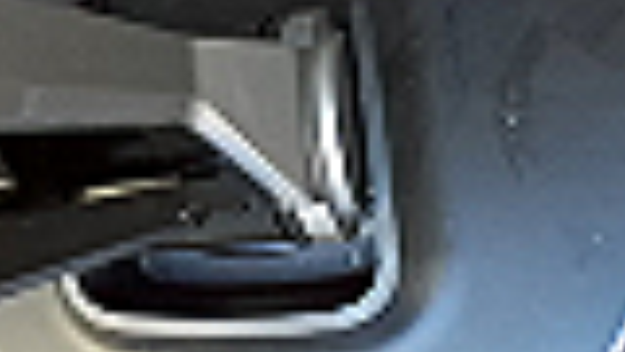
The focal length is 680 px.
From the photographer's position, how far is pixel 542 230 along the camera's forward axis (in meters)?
0.384

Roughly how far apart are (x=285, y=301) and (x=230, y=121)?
187 millimetres

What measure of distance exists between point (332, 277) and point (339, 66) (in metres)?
0.157

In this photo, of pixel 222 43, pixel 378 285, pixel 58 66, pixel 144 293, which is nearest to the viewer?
pixel 58 66

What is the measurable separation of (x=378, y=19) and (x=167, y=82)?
20.9cm

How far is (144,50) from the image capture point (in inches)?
8.63

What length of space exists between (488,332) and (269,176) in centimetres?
17.0

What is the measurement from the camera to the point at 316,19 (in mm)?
356

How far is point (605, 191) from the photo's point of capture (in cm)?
37.7

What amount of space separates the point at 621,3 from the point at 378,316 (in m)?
0.216

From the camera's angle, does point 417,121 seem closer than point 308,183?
No

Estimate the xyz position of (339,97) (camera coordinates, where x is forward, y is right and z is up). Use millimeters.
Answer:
(345, 13, 40)

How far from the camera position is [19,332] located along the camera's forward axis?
0.475m

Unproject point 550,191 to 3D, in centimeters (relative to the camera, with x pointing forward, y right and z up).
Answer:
(38.4, 12.8, -0.8)

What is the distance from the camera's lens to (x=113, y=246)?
0.692ft

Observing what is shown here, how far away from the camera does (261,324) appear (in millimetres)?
401

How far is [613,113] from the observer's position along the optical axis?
1.237 ft

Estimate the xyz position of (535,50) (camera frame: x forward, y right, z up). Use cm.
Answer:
(38.8, 12.2, 7.0)

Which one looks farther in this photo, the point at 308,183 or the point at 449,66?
the point at 449,66

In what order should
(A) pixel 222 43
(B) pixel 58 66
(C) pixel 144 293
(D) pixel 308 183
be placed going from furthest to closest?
(C) pixel 144 293 > (D) pixel 308 183 > (A) pixel 222 43 > (B) pixel 58 66

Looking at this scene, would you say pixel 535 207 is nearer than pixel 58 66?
No

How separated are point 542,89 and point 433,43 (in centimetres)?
6.5

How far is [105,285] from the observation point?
1.470 feet
